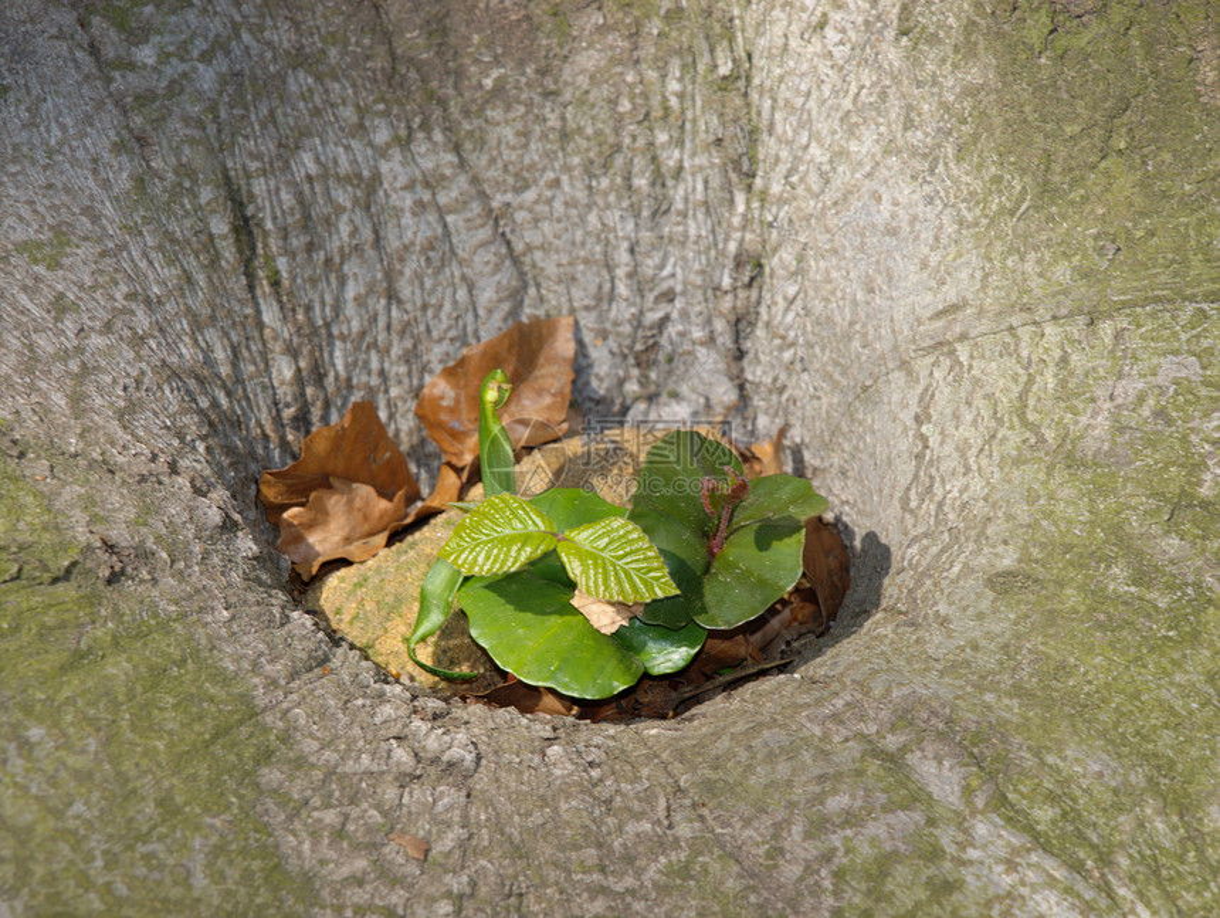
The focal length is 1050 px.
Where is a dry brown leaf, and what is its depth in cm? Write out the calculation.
Pixel: (339, 493)
Endpoints: (288, 556), (387, 434)
Apparent size = sqrt((387 - 288)^2 + (556 - 434)^2) = 157 px
Real size: about 2.9 cm
Depth = focal length * real size / apparent size = 1050 * 2.9 / 157 = 19.4 cm
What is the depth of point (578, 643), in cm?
16.6
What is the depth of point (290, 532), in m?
0.188
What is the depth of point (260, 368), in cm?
18.9
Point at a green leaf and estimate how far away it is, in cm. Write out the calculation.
Pixel: (680, 517)
Endpoints: (673, 627), (684, 430)
Apparent size = sqrt((684 - 673)^2 + (627 - 430)^2) = 197 px
Real size: about 3.4 cm
Depth = focal length * real size / apparent size = 1050 * 3.4 / 197 = 18.1 cm
